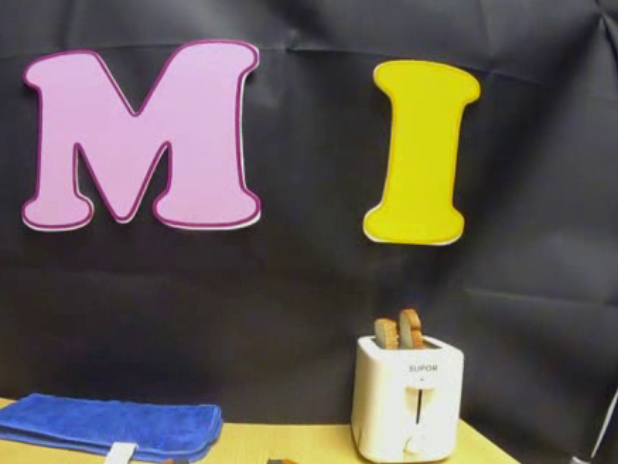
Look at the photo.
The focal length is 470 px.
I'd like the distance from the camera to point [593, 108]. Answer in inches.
About 24.3 in.

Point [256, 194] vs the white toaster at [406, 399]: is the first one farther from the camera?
Yes.

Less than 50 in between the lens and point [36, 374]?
Yes.

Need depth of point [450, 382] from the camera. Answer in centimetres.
The depth is 50.6 cm.

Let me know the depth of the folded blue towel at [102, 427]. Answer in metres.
The depth is 0.581 m.

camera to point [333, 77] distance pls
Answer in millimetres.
Estimated at 664 mm.

